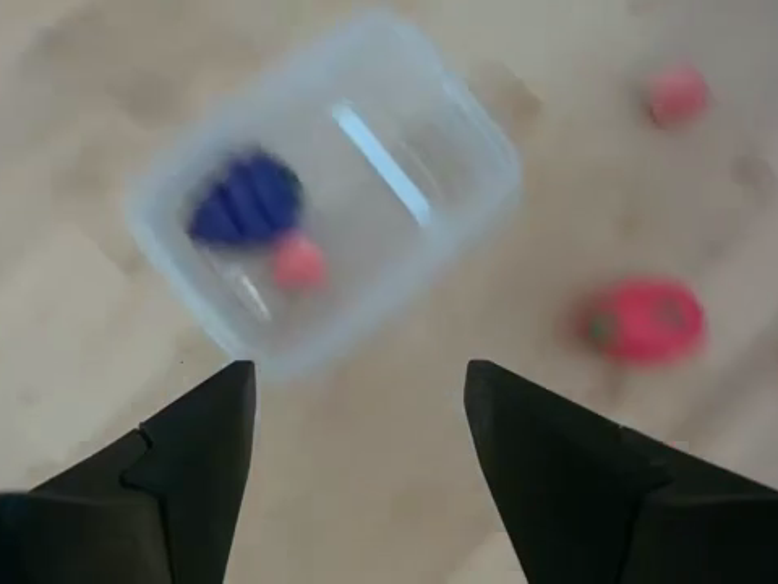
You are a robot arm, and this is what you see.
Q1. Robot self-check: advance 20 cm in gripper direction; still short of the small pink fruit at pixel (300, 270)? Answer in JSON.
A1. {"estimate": false}

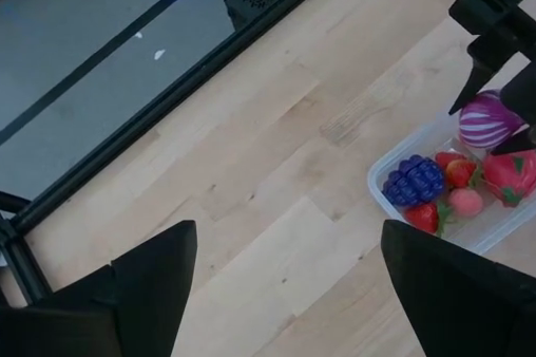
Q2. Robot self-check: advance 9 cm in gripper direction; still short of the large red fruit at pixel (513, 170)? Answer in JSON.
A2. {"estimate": true}

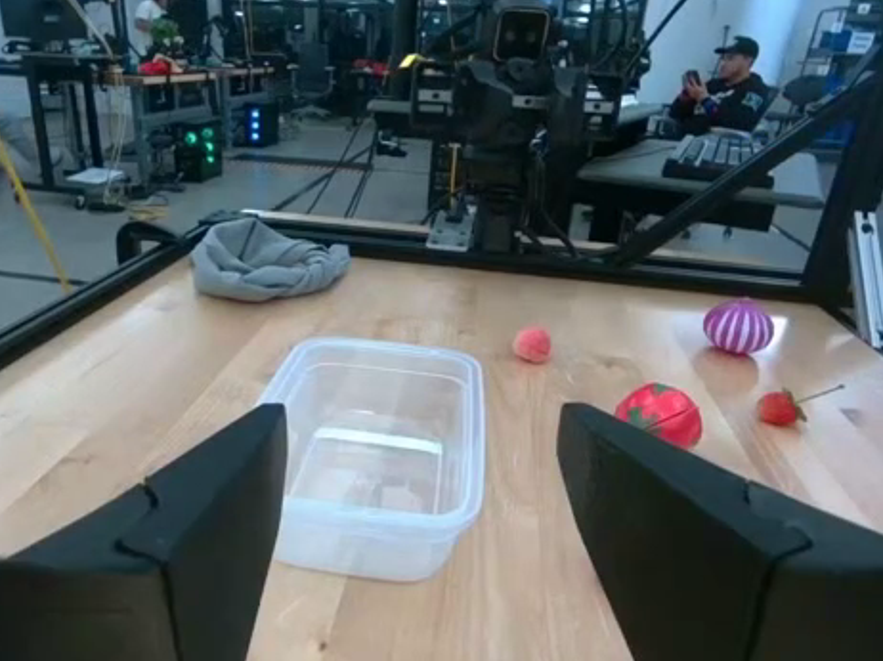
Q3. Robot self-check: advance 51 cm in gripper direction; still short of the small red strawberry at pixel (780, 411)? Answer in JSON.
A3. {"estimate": false}

